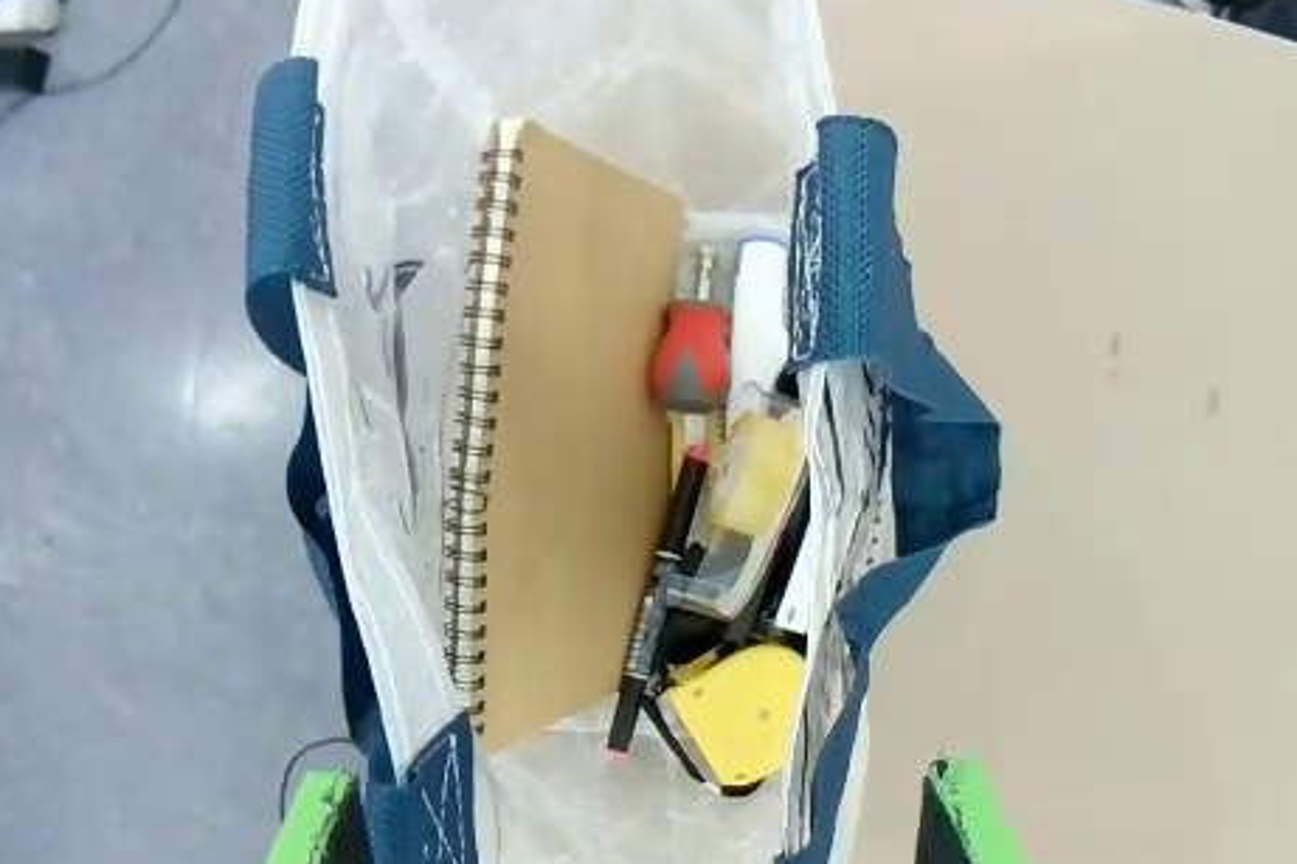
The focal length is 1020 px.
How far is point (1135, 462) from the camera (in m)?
0.436
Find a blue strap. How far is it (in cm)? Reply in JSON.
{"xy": [848, 268], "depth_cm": 16.1}
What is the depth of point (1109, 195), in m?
0.425
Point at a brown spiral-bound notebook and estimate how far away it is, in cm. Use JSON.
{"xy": [561, 437], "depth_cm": 36.0}
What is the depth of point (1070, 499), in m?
0.441
